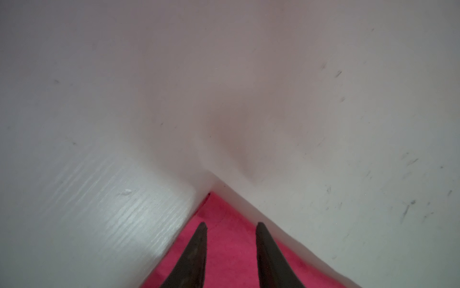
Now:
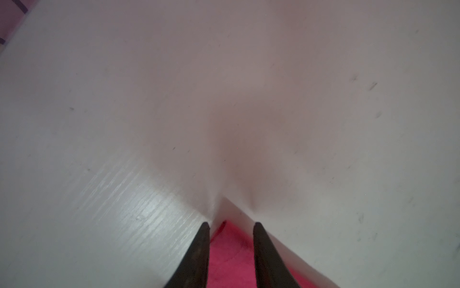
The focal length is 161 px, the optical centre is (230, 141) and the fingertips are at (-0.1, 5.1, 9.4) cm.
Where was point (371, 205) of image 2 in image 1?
[337, 177]
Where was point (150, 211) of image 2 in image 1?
[138, 185]
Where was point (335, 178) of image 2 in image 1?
[307, 154]
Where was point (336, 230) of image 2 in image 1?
[308, 200]
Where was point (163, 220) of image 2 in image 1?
[150, 193]
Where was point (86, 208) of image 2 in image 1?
[71, 182]
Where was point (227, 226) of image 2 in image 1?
[212, 197]
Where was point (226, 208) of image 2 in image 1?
[211, 181]
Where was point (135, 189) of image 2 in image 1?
[123, 163]
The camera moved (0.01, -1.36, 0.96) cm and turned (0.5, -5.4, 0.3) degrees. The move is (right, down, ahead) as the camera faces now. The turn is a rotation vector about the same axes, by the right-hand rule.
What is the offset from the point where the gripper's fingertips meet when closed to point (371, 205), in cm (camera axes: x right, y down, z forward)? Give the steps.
In image 1: (337, 177)
Lens distortion: small, but non-square pixels can throw off triangulation
Estimated depth: about 11.3 cm
Right of the camera: about 9.9 cm
Down from the camera: about 4.2 cm
Offset = (right, down, depth) - fingertips = (9.9, 4.2, 11.3) - (-0.1, 5.1, 9.4) = (10.0, -0.9, 1.9) cm
Would the fingertips close on that exact spot? no
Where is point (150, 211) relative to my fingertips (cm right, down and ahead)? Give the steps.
In image 1: (138, 185)
Lens distortion: small
Corrected for the turn = (138, 185) rotated by (-0.5, 5.4, -0.3) degrees = (157, 185)
Shift in y = 185 - 211 = -26 px
Pixels from centre = 185 - 141 = 44 px
Depth = (focal length * move down - pixels from centre * move ahead) / shift = (161 * (-1.36) - 44 * 0.96) / (-26) = (-218.96 - 42.24) / (-26) = -261.2 / (-26) = 10.0 cm
Right of the camera: about -5.0 cm
Down from the camera: about 4.1 cm
Offset = (right, down, depth) - fingertips = (-5.0, 4.1, 10.0) - (-0.1, 5.1, 9.4) = (-4.9, -1.0, 0.6) cm
Would the fingertips close on that exact spot? maybe
